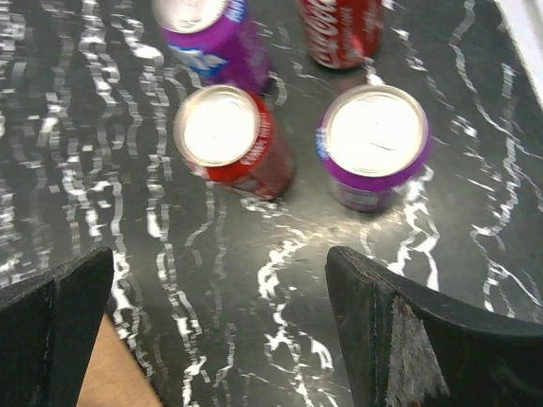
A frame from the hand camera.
[INFO] depth to the red Coca-Cola can located at (227, 140): 9.2 inches.
[INFO] sideways move to the purple Fanta can located at (208, 29): Left: 0.4 inches.
[INFO] viewer distance to the purple Fanta can located at (208, 29): 10.0 inches.
